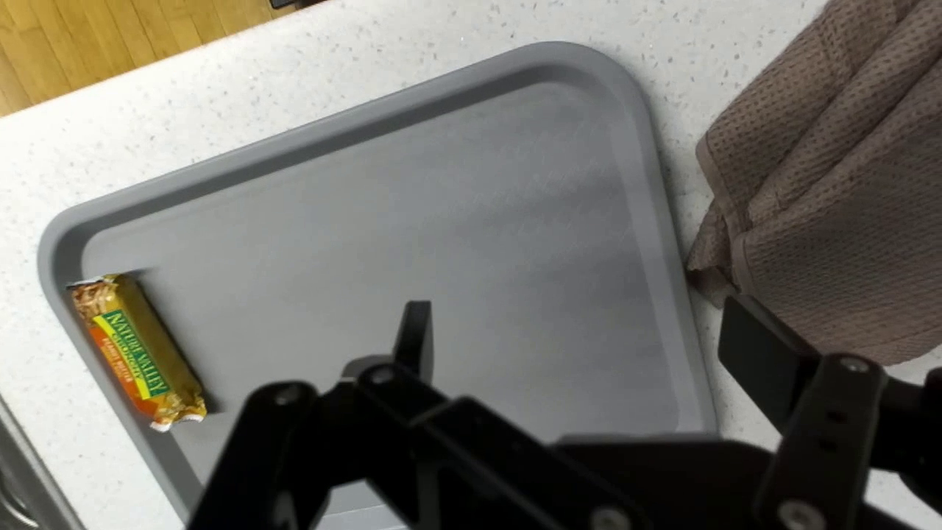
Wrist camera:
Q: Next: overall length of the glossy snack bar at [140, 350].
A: approximately 11.6 centimeters
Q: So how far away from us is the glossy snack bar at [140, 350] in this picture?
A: approximately 36.5 centimeters
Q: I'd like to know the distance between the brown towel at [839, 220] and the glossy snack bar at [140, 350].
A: approximately 43.1 centimeters
